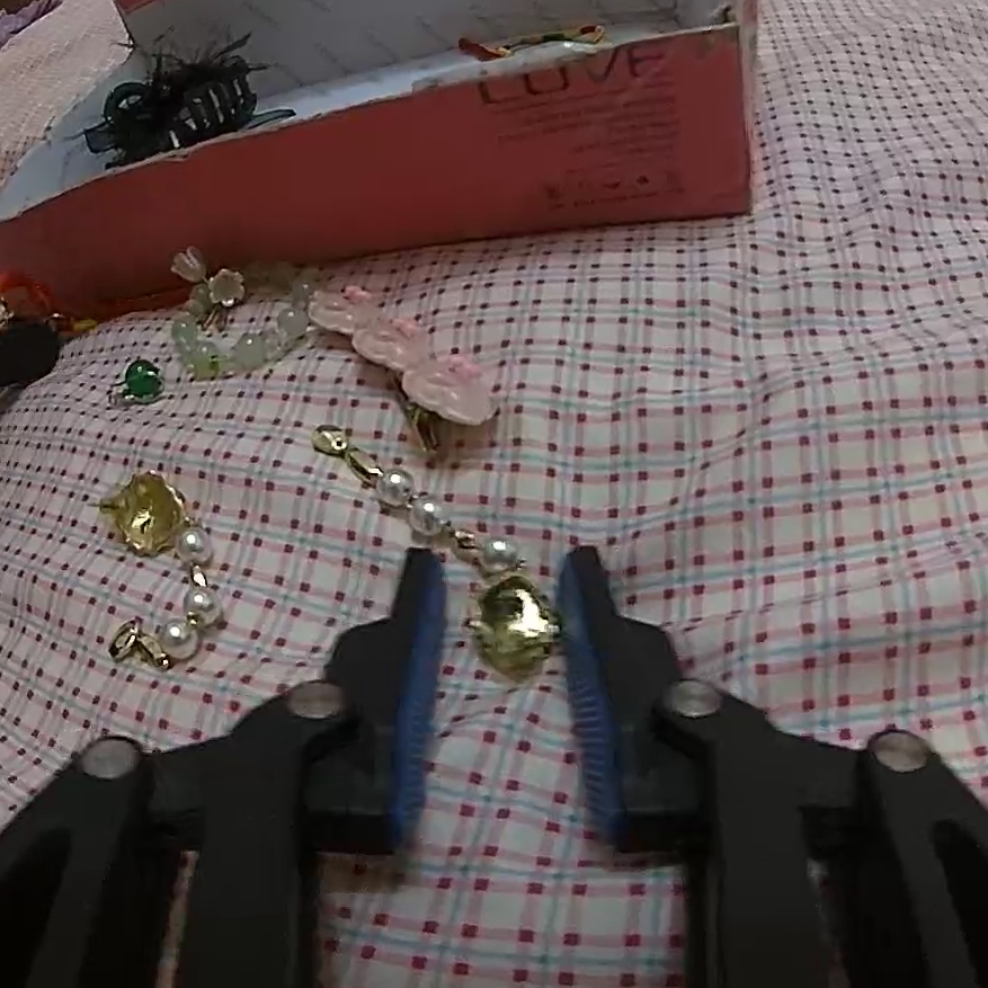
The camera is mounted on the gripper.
> Someone wants to drag the gold charm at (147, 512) to the gold pendant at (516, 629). Do they drag it right or left in the picture?
right
> Given that the box at (410, 141) won't move, must the gold charm go left or right to reach it?
right
> Starting from the box at (410, 141), which way in the image do you go to reach the gold pendant: up or down?
down
> which way does the box at (410, 141) move in the image to get to the gold charm, up or down?
down
